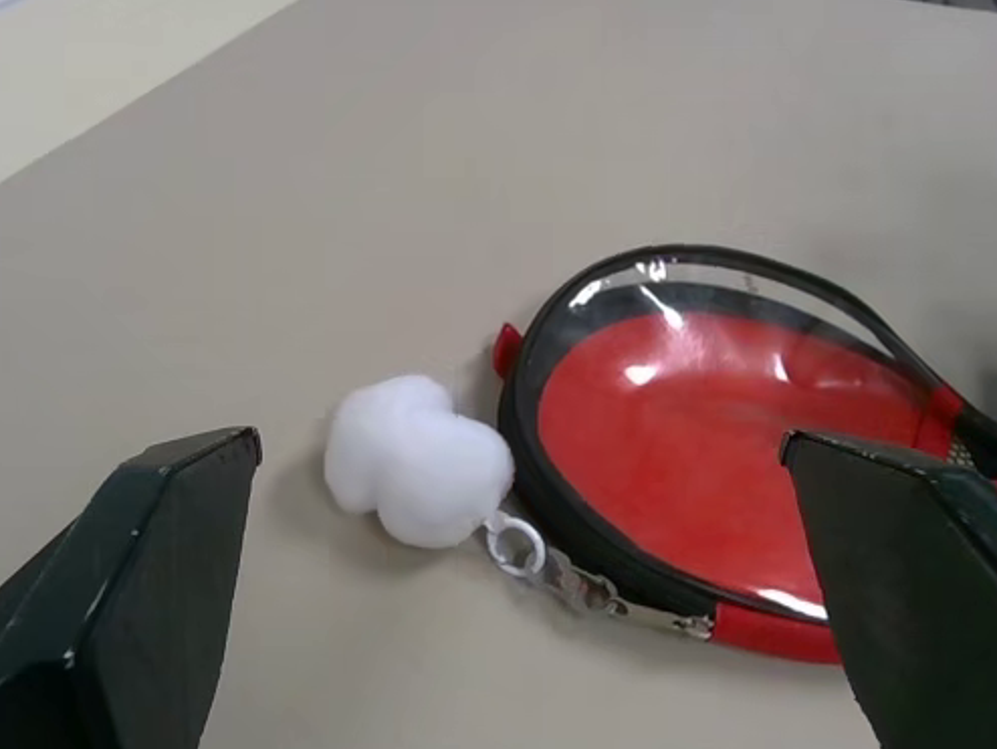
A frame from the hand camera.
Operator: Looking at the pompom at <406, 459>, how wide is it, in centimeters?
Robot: 5.9
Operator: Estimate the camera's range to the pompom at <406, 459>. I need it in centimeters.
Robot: 24.4
